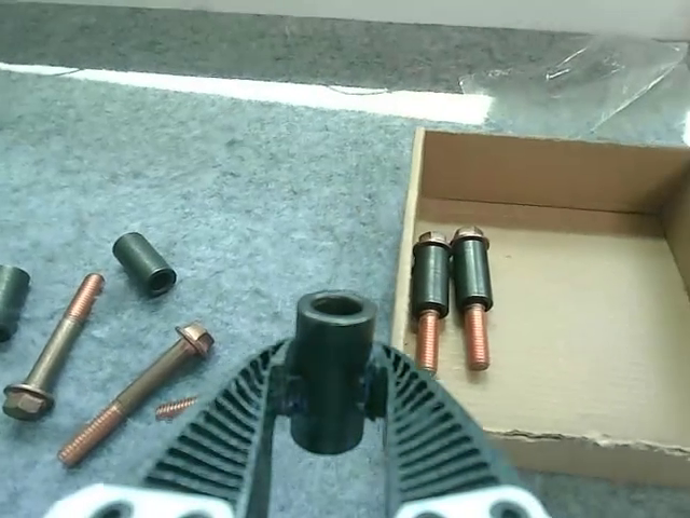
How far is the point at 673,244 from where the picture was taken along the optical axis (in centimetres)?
26.3

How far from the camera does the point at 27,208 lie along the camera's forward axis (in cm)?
28.6

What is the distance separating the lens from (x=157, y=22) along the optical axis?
425 mm

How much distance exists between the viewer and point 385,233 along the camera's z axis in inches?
10.84

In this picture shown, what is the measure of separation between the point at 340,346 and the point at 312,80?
0.307 meters

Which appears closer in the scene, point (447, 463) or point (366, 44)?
point (447, 463)

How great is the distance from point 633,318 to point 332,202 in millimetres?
171

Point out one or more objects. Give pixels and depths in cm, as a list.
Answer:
- sleeve (335, 325): 10.6 cm
- box wall (561, 174): 26.5 cm

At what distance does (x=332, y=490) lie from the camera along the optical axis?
0.194m

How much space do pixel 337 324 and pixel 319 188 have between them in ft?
0.662

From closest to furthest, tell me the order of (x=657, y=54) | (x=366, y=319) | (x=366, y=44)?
(x=366, y=319) → (x=657, y=54) → (x=366, y=44)

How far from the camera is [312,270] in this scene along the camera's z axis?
0.259 m

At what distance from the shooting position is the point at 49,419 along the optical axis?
21.1 cm

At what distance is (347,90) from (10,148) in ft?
0.761

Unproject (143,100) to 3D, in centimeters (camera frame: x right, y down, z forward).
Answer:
(-15.5, -11.5, 35.4)

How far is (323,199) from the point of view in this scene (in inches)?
11.49

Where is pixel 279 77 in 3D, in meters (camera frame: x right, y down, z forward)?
(-0.059, -0.140, 0.373)

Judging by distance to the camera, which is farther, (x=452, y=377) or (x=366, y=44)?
(x=366, y=44)
